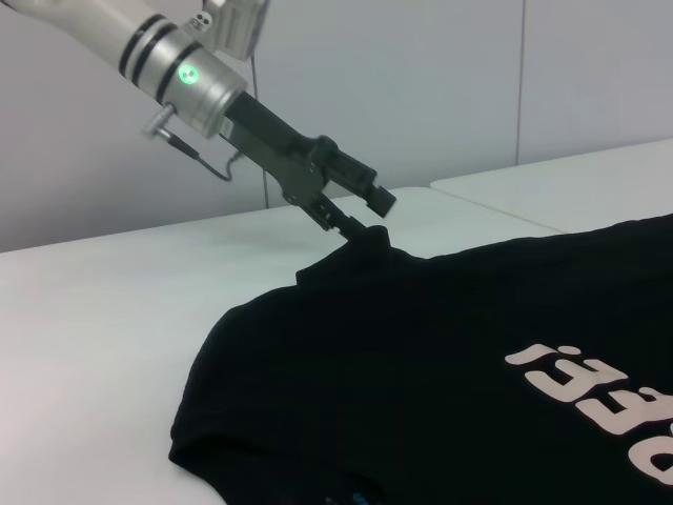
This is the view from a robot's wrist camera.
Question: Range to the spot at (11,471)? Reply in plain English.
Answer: The camera sees the spot at (11,471) at a depth of 32.9 centimeters.

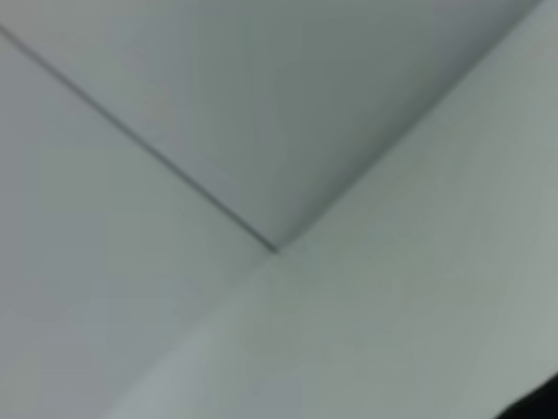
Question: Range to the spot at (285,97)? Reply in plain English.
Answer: The camera sees the spot at (285,97) at a depth of 93.1 centimeters.

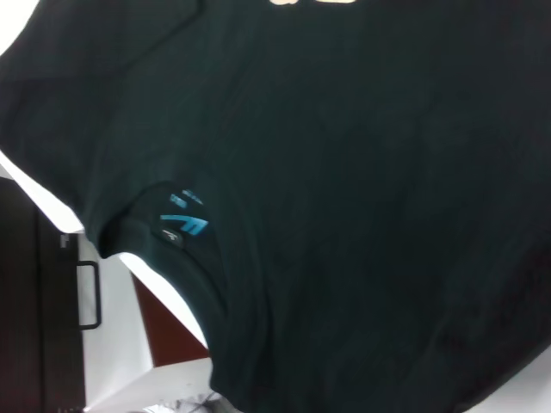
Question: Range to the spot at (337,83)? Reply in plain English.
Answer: The camera sees the spot at (337,83) at a depth of 24.8 centimeters.

